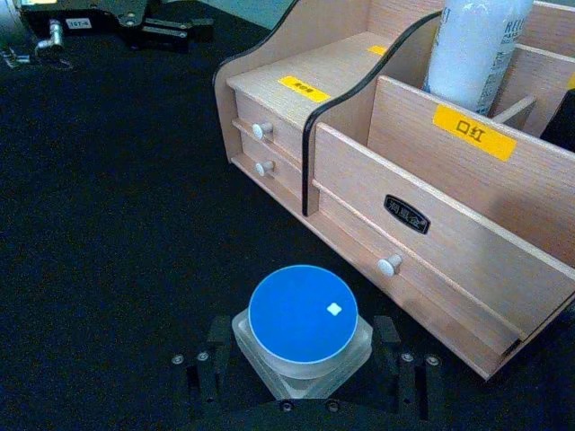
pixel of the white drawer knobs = <388, 264>
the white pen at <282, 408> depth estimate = no white pen visible
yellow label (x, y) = <473, 132>
